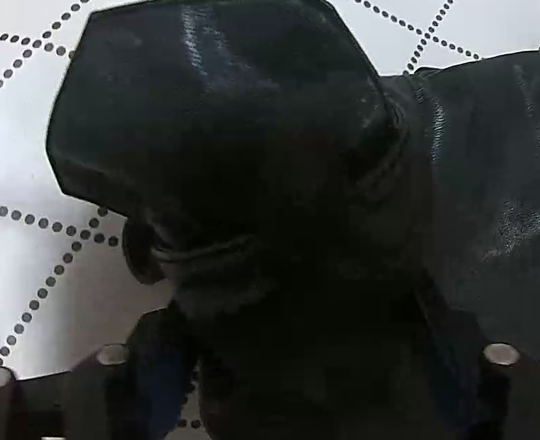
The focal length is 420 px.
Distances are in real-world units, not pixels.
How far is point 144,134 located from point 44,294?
0.290 feet

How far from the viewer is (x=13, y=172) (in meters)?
0.128

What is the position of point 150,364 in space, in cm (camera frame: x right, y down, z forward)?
(-2.6, 3.2, 8.8)

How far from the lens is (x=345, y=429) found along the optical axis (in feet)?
0.350

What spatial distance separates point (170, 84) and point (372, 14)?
0.126 metres

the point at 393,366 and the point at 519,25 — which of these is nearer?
the point at 393,366

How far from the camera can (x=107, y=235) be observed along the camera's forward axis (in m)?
0.133

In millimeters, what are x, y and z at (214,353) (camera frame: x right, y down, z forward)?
(-14, 34, 106)

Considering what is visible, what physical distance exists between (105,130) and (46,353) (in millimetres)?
95

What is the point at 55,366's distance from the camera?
0.127 m

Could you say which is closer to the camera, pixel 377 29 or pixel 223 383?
pixel 223 383

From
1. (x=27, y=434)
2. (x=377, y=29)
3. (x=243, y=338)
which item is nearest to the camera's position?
(x=27, y=434)

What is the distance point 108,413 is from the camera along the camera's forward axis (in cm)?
6.9

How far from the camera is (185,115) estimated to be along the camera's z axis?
2.70 inches

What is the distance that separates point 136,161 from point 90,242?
71 mm

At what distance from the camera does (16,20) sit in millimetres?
129

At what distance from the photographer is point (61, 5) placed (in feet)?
0.435

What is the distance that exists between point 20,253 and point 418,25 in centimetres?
18.1

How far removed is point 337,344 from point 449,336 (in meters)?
0.029

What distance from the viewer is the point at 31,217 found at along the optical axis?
128 millimetres

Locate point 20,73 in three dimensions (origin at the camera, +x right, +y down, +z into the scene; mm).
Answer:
(-91, -48, 129)

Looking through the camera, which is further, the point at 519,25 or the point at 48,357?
the point at 519,25

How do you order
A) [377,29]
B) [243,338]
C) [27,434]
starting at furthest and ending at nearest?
[377,29], [243,338], [27,434]
